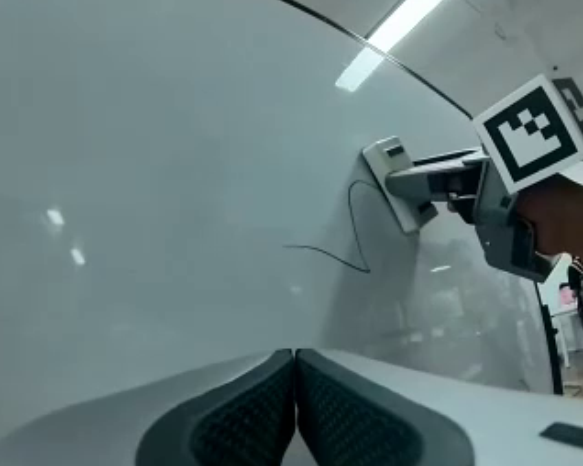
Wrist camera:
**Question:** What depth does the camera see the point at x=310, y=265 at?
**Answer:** About 230 mm.

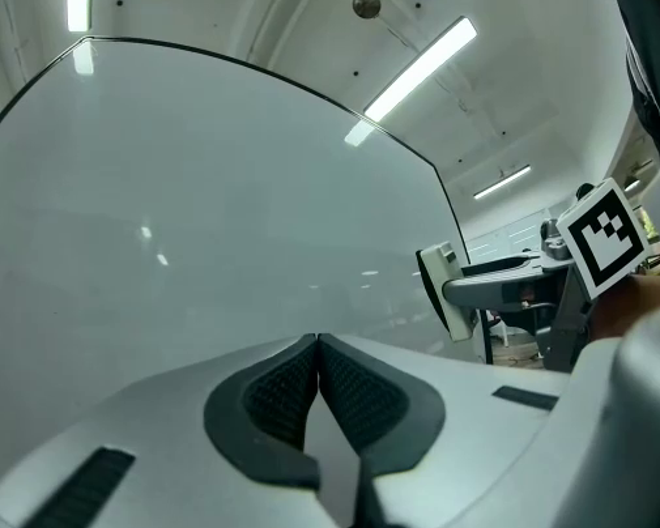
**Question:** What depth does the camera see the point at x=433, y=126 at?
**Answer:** About 2283 mm.

